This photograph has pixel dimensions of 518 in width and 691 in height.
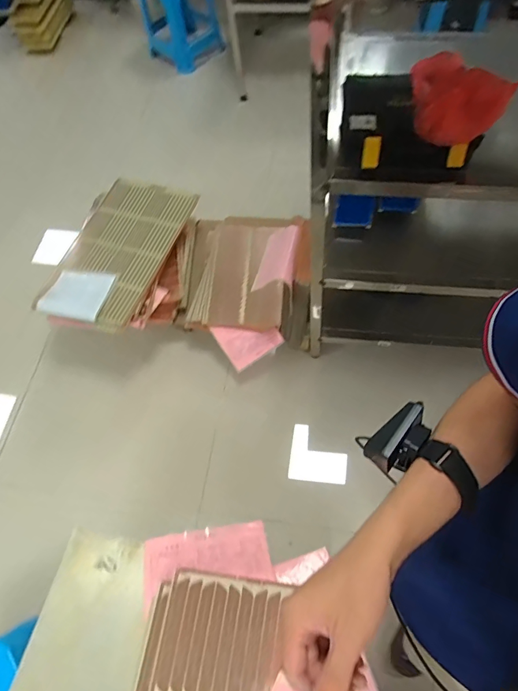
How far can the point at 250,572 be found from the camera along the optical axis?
2.178 feet

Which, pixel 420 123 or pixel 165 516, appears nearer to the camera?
pixel 420 123

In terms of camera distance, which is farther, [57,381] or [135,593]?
[57,381]

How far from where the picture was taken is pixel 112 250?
1761 millimetres

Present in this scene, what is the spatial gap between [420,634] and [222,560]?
1.104 ft

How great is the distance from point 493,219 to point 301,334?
73.4cm

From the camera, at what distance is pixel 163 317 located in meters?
1.697

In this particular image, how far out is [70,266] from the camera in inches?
69.58

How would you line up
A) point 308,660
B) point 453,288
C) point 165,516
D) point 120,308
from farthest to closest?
point 165,516 > point 120,308 > point 453,288 > point 308,660

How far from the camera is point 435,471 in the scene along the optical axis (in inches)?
13.58

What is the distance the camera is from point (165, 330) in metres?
1.718

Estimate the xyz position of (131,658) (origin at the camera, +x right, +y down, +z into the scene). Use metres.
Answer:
(-0.228, 0.561, 0.713)

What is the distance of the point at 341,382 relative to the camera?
166.3cm

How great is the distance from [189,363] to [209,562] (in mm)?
1122

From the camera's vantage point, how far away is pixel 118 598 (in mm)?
711

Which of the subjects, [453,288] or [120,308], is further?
[120,308]

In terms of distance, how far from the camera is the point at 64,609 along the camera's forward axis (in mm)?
692

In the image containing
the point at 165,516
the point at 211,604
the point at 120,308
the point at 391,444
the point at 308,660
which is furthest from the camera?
the point at 165,516

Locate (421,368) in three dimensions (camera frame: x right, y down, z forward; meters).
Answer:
(0.635, 0.093, 1.562)

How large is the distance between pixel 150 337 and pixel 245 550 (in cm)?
115.1

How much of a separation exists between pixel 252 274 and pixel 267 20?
1.571 metres

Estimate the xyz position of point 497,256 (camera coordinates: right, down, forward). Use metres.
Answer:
(0.774, -0.285, 1.305)

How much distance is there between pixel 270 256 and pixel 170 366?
65.9cm
